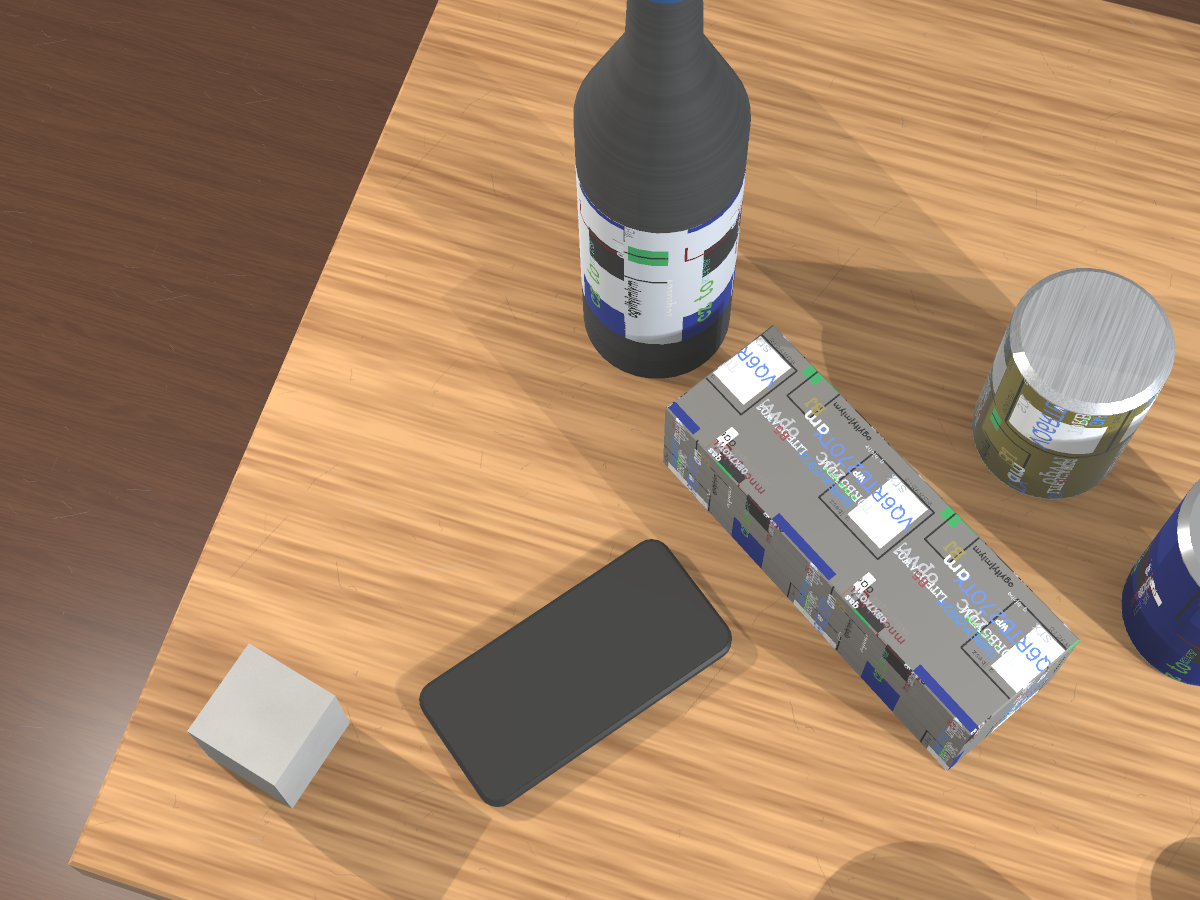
### Where along the depth axis is the can located at (1071, 382), counting from the camera (m)? Answer in a sentence.
From the look of it, the can located at (1071, 382) is 0.839 metres from the camera.

### What depth does the camera see pixel (993, 569) at (m)? Answer in a sentence.
The z-distance from the camera to pixel (993, 569) is 0.850 metres.

### What's the z-distance of the phone located at (574, 672) from the camera (m)? Answer in a sentence.
In this image, the depth of the phone located at (574, 672) is roughly 0.896 metres.

### Estimate how far from the lens the box located at (863, 546) is. Report lengths in m. Answer in a sentence.
From the look of it, the box located at (863, 546) is 0.855 metres from the camera.

### Pixel (747, 454) — depth (m)? Answer in a sentence.
In this image, the depth of pixel (747, 454) is roughly 0.874 metres.

### For this image, determine the depth of the block located at (270, 725). Report lengths in m. Answer in a sentence.
In camera coordinates, the block located at (270, 725) has a depth of 0.847 metres.

### Find out if pixel (1020, 459) is farther than 0.56 metres from the camera
Return a boolean.
true

### How far back from the lens is pixel (1091, 816) (m)? Answer in a sentence.
The depth at pixel (1091, 816) is 0.874 metres.

